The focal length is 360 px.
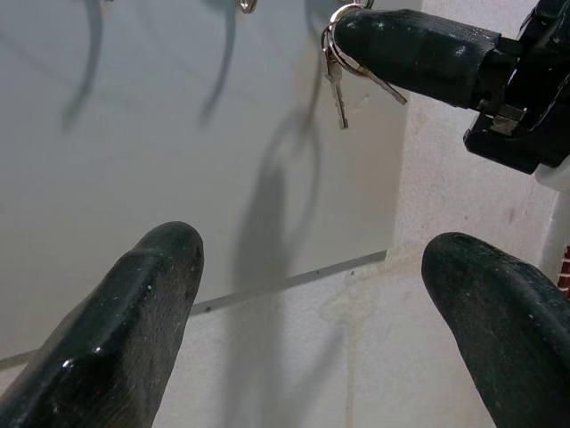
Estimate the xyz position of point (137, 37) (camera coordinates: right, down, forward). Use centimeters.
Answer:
(-6.3, -7.2, 14.9)

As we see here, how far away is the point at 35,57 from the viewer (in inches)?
5.20

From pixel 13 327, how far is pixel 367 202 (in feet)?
0.671

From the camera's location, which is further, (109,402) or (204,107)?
(204,107)

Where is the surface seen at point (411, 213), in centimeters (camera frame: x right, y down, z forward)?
(9.4, 0.1, 28.5)

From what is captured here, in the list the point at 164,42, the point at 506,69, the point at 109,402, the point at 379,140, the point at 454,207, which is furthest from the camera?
the point at 454,207

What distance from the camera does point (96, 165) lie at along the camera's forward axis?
0.153 meters

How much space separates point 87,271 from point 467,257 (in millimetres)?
154

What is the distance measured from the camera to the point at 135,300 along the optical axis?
0.063 meters

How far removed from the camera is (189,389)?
0.701ft

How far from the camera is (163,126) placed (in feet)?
0.537

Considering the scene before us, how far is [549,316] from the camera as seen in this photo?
0.202 ft

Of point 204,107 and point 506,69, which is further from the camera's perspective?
point 204,107

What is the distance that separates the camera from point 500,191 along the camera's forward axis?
355mm

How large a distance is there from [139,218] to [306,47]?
0.121 meters

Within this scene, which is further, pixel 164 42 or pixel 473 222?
pixel 473 222

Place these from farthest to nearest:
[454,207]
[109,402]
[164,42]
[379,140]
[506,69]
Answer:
[454,207]
[379,140]
[164,42]
[506,69]
[109,402]

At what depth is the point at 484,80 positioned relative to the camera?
123 mm

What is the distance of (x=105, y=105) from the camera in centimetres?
14.9

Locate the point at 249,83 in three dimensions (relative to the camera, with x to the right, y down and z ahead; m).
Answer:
(-0.020, -0.064, 0.180)

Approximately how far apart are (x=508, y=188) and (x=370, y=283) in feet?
0.637

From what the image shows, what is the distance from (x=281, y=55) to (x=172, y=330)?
15.1 centimetres

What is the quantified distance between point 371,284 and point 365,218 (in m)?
0.060
